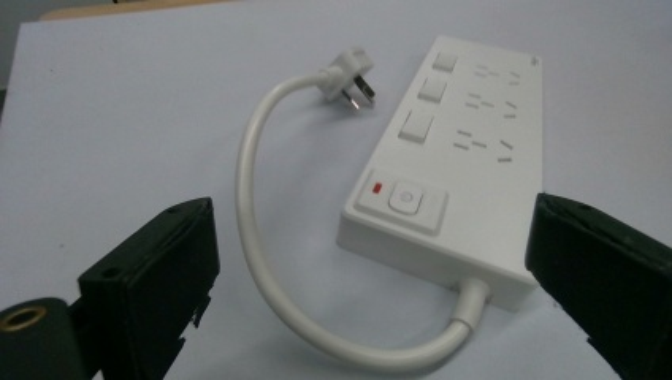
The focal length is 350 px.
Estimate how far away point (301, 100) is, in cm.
25.3
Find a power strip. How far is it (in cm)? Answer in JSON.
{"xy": [438, 214], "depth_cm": 14.8}
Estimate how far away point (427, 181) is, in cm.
16.6
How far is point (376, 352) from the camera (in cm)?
12.7
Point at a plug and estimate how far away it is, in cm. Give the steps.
Position in the image: (351, 65)
Edges: (345, 97), (360, 48)
Span in the image = √((360 - 345)² + (97 - 48)²) = 51 px
True span ≈ 3.3 cm
Distance from the camera = focal length · true span / span in the image = 350 · 3.3 / 51 = 22.6 cm
